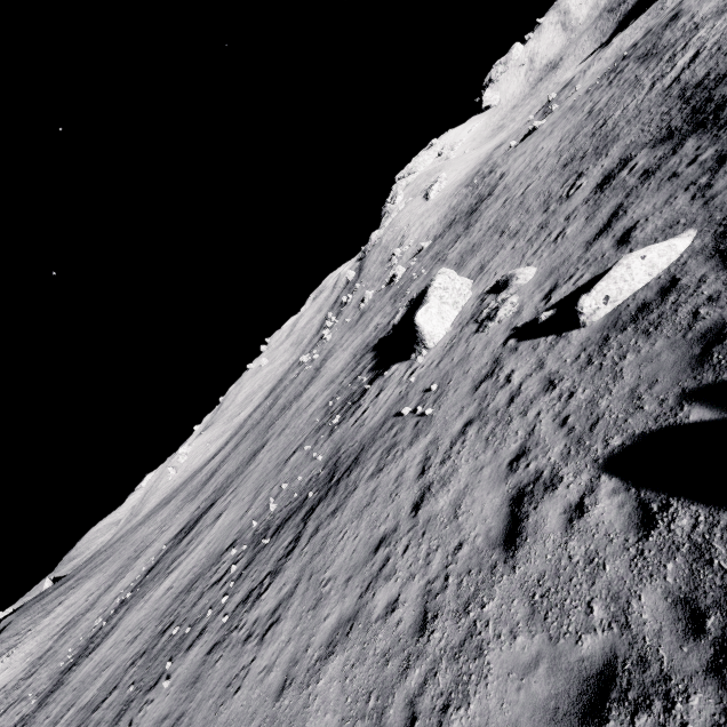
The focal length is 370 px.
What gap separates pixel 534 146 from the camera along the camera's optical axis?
44.1 m

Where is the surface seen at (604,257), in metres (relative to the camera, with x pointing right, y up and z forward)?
(7.57, 3.33, 11.50)

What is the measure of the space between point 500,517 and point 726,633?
355 cm

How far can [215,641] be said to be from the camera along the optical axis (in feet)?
40.2

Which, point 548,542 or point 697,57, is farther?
point 697,57

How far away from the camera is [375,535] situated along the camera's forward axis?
9789 millimetres

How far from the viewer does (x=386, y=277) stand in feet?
221

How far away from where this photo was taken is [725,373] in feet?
18.6

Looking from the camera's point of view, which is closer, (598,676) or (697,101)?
(598,676)

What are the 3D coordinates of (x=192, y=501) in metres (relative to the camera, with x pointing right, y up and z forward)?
(-20.61, -16.59, 44.14)

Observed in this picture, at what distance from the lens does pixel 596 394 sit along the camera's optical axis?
24.6 ft

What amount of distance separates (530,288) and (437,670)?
12663mm

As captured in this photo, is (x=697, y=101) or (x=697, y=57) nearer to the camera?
(x=697, y=101)

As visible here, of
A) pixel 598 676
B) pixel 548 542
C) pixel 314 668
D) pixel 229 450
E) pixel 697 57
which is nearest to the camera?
pixel 598 676

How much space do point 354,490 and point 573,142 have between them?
1246 inches

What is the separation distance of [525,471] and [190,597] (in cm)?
1801

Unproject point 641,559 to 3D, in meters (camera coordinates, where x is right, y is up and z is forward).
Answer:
(3.60, -2.53, 4.74)

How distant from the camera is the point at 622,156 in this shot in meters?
18.0

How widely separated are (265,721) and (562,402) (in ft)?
30.6

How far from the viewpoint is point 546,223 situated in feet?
64.1

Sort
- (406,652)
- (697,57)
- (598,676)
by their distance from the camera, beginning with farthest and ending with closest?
(697,57) → (406,652) → (598,676)

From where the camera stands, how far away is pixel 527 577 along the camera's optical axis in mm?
5735

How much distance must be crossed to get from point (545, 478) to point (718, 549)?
9.16 feet
